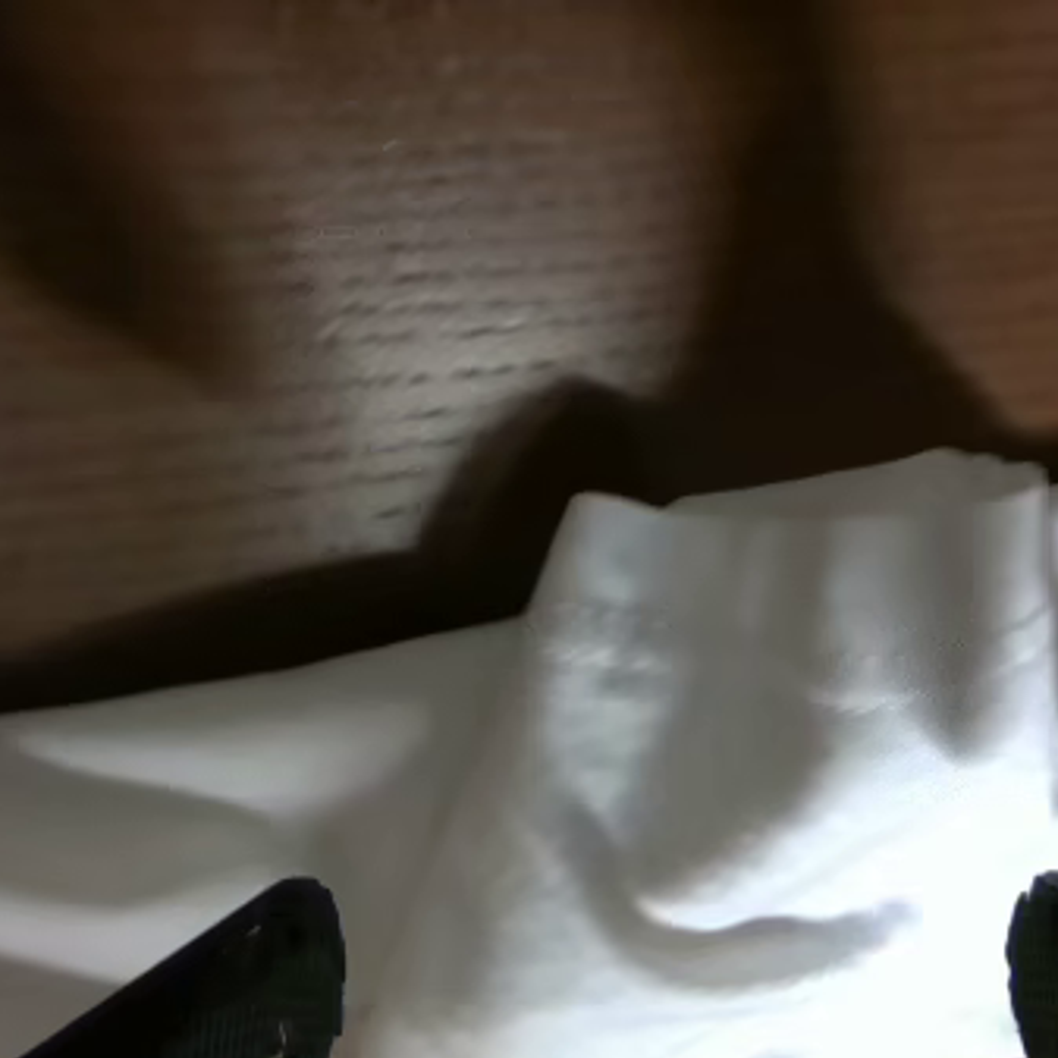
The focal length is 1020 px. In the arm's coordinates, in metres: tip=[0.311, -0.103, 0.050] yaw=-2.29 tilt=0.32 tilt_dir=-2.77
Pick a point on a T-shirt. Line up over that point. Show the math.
T-shirt: at (802, 692)
Going straight down, the gripper lands at: (586, 674)
Gap right in the image ≈ 0.027 m
Gap up in the image ≈ -0.006 m
Image right, in the arm's axes = (cos(yaw), sin(yaw)) = (cos(-2.29), sin(-2.29)) = (-0.659, -0.752)
Image up, in the arm's axes = (-sin(yaw), cos(yaw)) = (0.752, -0.659)
Move = gap right · image right + gap up · image up = 0.027 · (-0.659, -0.752) + (-0.006) · (0.752, -0.659) = (-0.022, -0.016) m
Goal = tip + move = (0.311, -0.103) + (-0.022, -0.016) = (0.289, -0.119) m
Distance to move = √((-0.022)² + (-0.016)²) = 0.027 m
Already lined up (within 0.02 m)? 0.027 ≥ 0.02, so no
